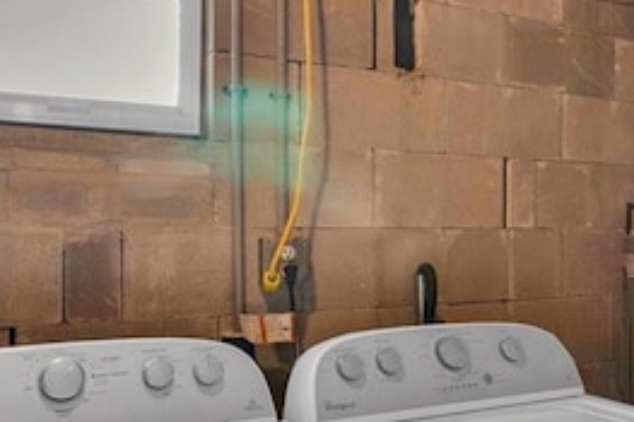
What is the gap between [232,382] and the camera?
132 centimetres

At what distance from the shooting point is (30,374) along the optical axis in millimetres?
1207

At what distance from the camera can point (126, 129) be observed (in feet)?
5.03

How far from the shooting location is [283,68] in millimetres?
1637

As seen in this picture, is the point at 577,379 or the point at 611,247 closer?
the point at 577,379

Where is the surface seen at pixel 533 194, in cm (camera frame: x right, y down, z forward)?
(59, -4, 190)

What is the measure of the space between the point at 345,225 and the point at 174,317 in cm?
44

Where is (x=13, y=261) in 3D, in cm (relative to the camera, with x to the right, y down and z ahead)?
(-57, 10, 142)

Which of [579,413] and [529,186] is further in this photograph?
[529,186]

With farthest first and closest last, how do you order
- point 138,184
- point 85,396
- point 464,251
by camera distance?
point 464,251, point 138,184, point 85,396

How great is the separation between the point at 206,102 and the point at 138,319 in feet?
1.56

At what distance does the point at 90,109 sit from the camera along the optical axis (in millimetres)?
1521

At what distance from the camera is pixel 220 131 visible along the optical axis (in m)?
1.59

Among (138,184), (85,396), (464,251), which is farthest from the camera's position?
(464,251)

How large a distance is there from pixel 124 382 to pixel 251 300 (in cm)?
39

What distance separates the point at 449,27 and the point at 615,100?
23.2 inches

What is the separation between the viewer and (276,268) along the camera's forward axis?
1.59 meters

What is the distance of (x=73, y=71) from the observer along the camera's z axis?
1.55 meters

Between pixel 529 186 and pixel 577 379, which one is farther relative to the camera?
pixel 529 186

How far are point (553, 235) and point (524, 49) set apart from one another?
0.51 meters

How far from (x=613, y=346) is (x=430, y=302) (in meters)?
0.67

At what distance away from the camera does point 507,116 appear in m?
1.88

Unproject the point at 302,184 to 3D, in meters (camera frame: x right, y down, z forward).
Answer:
(-0.03, -0.06, 1.64)
